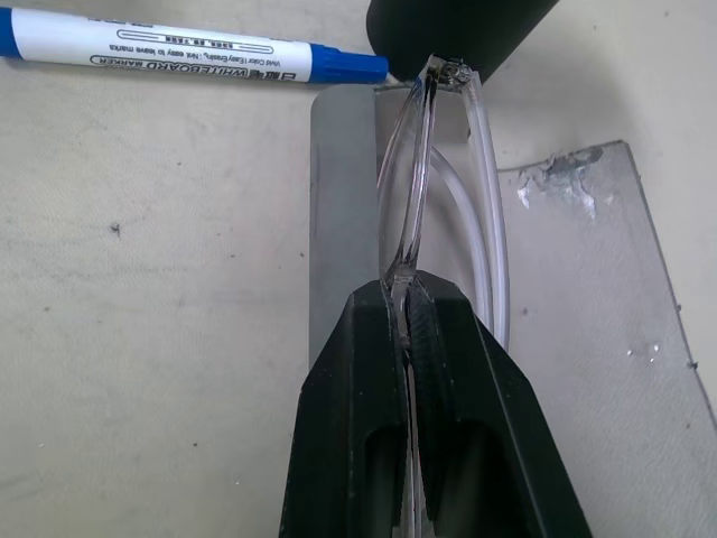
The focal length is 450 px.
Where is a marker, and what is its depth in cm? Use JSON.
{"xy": [38, 36], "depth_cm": 13.0}
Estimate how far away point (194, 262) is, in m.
0.128
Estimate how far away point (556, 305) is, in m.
0.152
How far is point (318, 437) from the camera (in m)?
0.060
